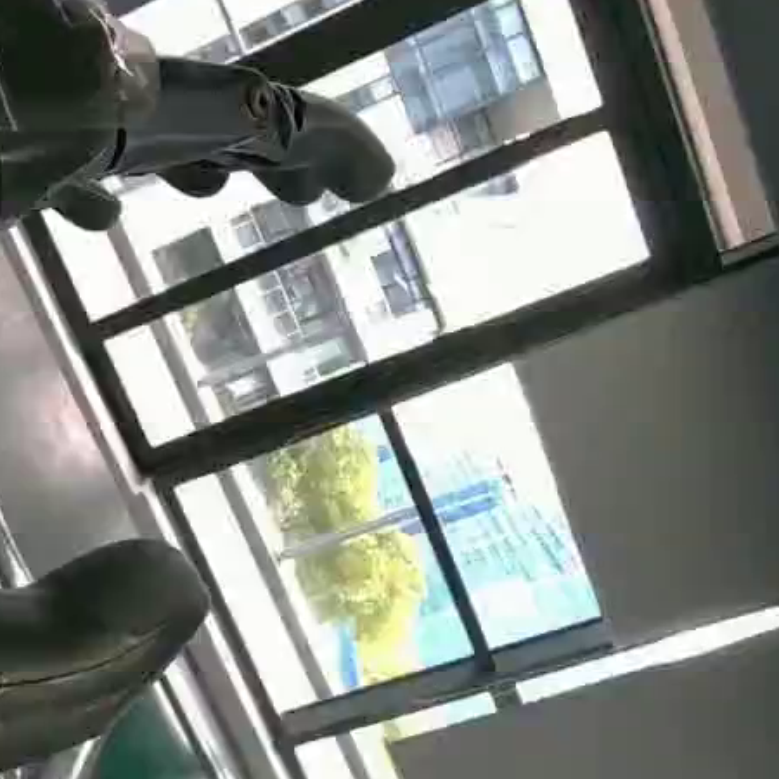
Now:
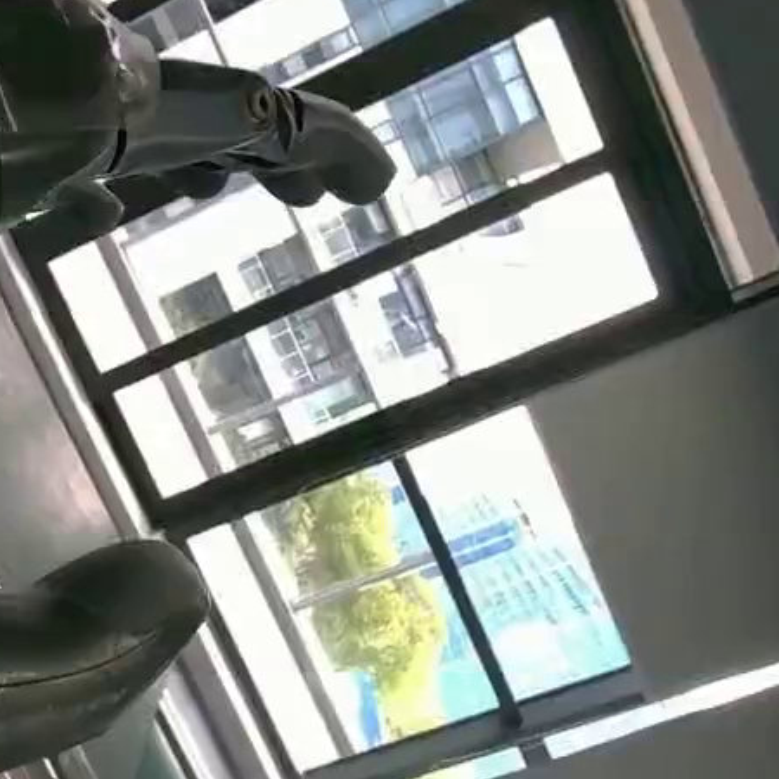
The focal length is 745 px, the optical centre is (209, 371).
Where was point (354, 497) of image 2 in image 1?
[339, 454]
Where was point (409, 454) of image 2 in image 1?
[395, 410]
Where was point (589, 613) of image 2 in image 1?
[564, 570]
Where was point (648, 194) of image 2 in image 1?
[644, 154]
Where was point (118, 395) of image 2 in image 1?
[109, 344]
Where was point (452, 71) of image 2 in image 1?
[453, 25]
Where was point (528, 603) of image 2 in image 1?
[506, 560]
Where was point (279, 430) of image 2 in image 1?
[268, 385]
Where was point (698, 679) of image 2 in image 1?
[666, 630]
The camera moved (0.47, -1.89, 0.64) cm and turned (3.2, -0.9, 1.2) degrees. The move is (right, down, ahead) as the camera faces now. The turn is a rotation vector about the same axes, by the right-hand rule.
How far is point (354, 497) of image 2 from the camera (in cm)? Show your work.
In image 1: (339, 454)
Lens distortion: small
Corrected for the turn = (339, 454) rotated by (-3.2, 0.9, -1.2) degrees = (354, 494)
Parallax in y = 494 - 497 = -3 px, too small to triangulate
Depth ≈ 279.7 cm
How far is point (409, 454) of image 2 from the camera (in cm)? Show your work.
In image 1: (395, 410)
Lens distortion: small
Corrected for the turn = (395, 410) rotated by (-3.2, 0.9, -1.2) degrees = (410, 448)
Parallax in y = 448 - 454 = -6 px, too small to triangulate
Depth ≈ 269.9 cm
